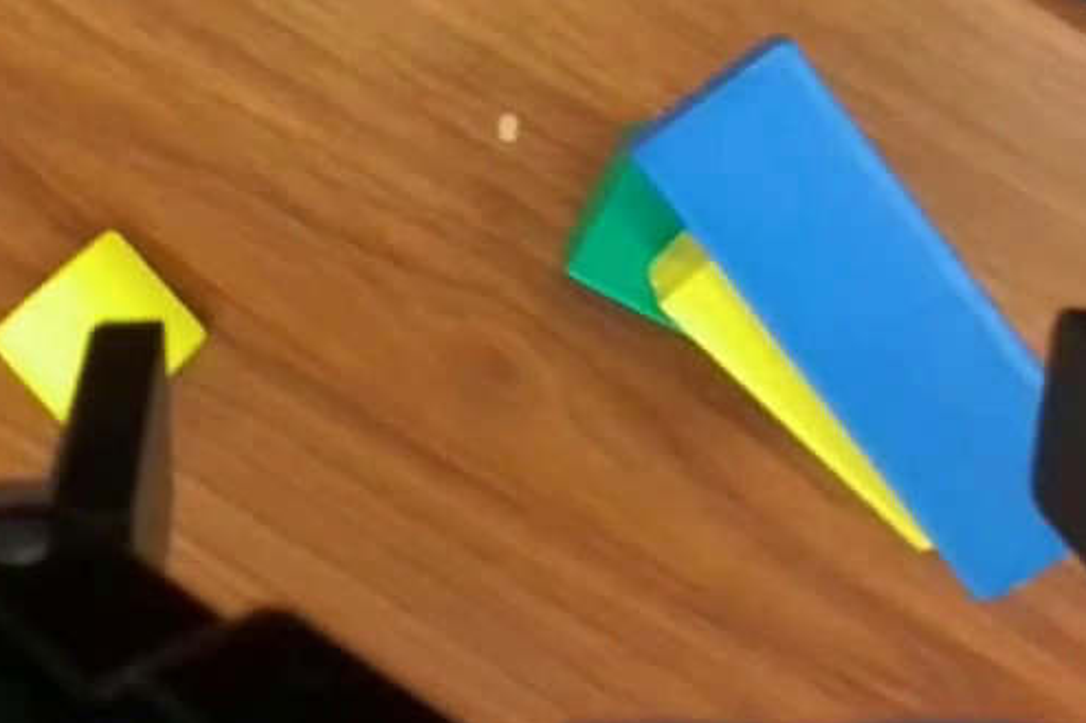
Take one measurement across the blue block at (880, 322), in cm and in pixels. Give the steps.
True size: about 3.0 cm
Edges: (808, 377), (959, 263)
Apparent size = sqrt((959 - 808)^2 + (377 - 263)^2) = 189 px
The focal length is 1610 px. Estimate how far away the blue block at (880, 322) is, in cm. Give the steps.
Depth = focal length * true size / apparent size = 1610 * 3.0 / 189 = 25.6 cm
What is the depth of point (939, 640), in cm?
34.7
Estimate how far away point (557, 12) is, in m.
0.340
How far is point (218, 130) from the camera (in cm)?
35.3
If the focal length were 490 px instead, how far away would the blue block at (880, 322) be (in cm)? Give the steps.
Depth = focal length * true size / apparent size = 490 * 3.0 / 189 = 7.8 cm
